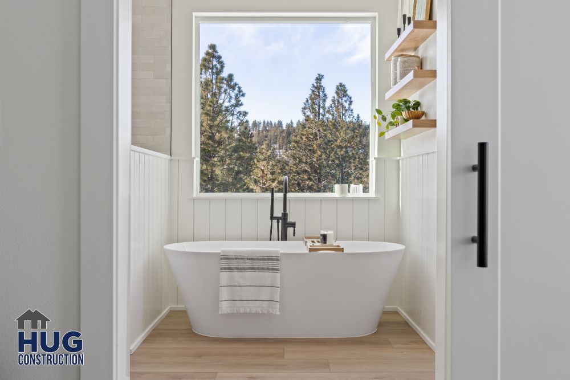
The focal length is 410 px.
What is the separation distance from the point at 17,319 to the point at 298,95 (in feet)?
9.93

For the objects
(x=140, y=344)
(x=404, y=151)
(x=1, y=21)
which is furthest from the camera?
(x=404, y=151)

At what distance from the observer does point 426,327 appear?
2.87 m

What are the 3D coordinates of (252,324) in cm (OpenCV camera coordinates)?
(-23, 94, 287)

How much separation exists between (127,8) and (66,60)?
0.91ft

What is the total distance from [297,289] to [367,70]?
2.18 metres

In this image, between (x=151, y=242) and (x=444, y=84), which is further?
(x=151, y=242)

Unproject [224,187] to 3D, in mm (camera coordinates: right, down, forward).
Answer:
(-568, -27, 3832)

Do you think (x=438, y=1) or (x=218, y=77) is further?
(x=218, y=77)

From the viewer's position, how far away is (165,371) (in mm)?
2367

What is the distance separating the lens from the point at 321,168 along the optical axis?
3.86 m

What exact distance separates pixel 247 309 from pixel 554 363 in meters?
1.83

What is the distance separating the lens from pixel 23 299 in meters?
1.37

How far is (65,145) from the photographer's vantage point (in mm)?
1354

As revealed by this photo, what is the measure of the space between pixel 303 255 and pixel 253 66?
1998mm

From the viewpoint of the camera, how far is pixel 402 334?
300 centimetres

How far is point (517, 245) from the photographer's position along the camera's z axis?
1401 mm

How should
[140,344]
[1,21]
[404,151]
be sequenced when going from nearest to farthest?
[1,21], [140,344], [404,151]

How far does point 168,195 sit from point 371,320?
2007 millimetres

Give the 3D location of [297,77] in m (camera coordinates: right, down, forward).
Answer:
(0.12, -1.07, 3.89)

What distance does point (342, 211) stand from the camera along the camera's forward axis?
3707mm

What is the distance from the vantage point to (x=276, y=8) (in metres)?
3.69

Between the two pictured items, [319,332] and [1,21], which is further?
[319,332]
